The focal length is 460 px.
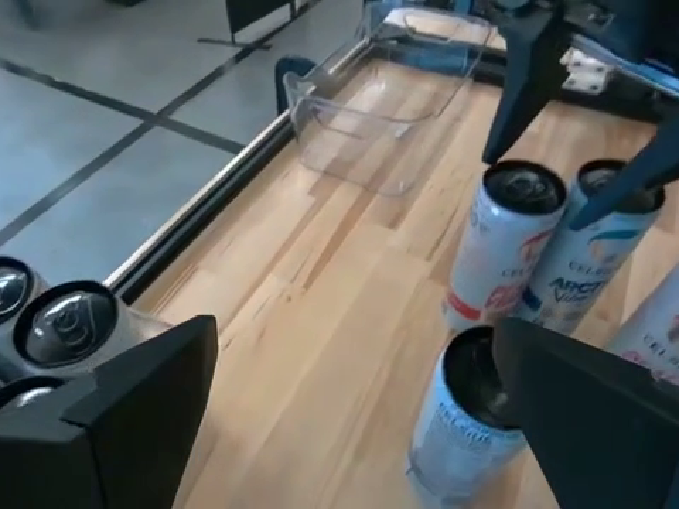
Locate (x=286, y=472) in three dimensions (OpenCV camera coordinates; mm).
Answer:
(-40, 162, 335)

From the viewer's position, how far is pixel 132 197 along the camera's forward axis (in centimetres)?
179.2

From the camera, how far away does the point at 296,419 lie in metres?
0.361

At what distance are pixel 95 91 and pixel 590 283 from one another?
258.4 cm

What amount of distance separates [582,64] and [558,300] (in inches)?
17.85

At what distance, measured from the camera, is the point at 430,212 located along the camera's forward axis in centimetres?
51.0

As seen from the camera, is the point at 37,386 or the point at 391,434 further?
the point at 391,434

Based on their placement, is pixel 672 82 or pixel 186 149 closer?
pixel 672 82

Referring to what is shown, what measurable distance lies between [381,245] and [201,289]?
0.187 metres

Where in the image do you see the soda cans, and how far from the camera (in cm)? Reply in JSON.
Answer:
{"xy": [504, 242], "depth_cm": 31.1}

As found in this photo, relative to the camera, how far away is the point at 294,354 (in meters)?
0.398

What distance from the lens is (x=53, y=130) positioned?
209.1cm

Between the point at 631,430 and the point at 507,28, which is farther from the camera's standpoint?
the point at 507,28

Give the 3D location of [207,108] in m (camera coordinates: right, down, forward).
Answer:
(-0.640, -0.707, 2.188)

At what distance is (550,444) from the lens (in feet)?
0.286

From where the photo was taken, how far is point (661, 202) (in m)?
0.296

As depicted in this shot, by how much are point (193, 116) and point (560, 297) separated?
2.091 metres

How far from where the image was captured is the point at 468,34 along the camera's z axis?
0.742 m
